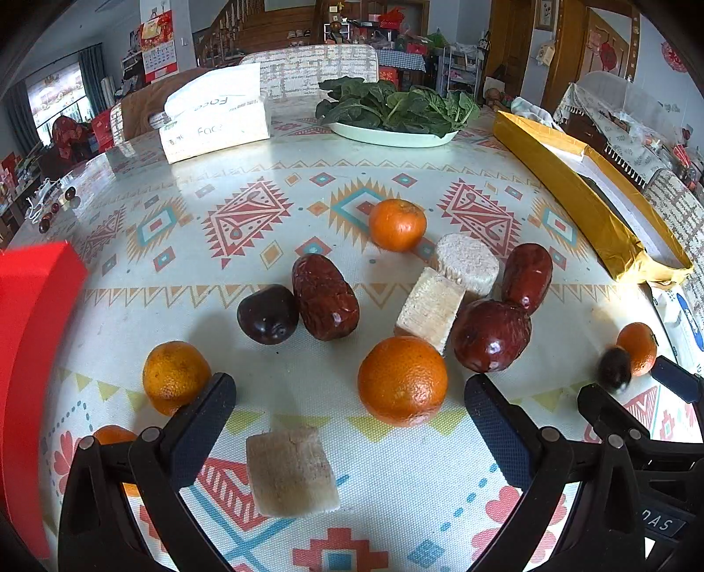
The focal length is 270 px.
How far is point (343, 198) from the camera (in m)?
0.196
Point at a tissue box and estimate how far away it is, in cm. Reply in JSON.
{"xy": [228, 122], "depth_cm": 24.2}
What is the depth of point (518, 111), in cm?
37.0
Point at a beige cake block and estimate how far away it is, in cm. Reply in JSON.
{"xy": [429, 312], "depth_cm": 10.3}
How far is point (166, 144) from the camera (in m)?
0.233
